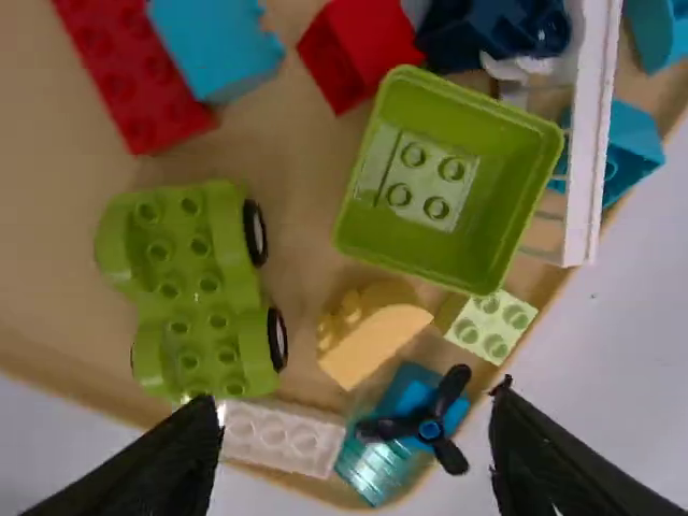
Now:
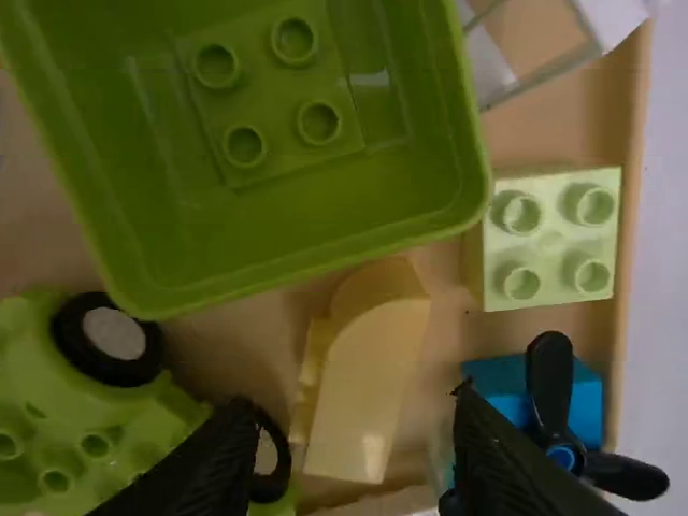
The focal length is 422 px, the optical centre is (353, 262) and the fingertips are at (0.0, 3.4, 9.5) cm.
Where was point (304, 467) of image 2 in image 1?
[318, 361]
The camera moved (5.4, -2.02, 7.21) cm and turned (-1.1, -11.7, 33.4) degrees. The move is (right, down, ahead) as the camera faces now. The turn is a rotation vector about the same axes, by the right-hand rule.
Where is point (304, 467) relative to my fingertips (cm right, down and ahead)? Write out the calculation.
Same point in image 1: (318, 361)
Lens distortion: small
With the camera's turn undone = (318, 361) rotated by (1.1, 11.7, -33.4) degrees = (459, 333)
Shift in x = 459 - 304 = 155 px
Pixels from centre = 459 - 353 = 106 px
Depth = (focal length × move right - pixels from centre × move ahead) / shift = (422 × 5.4 - 106 × 7.21) / 155 = (2278.8 - 764.26) / 155 = 1514.54 / 155 = 9.8 cm
Right of the camera = (x - centre x) × depth / focal length = (304 - 353) × 9.8 / 422 = -1.1 cm
Down from the camera = (y - centre y) × depth / focal length = (467 - 262) × 9.8 / 422 = 4.8 cm
Offset = (right, down, depth) - fingertips = (-1.1, 4.8, 9.8) - (0.0, 3.4, 9.5) = (-1.1, 1.4, 0.3) cm
Would closing now pinch that exact spot? maybe
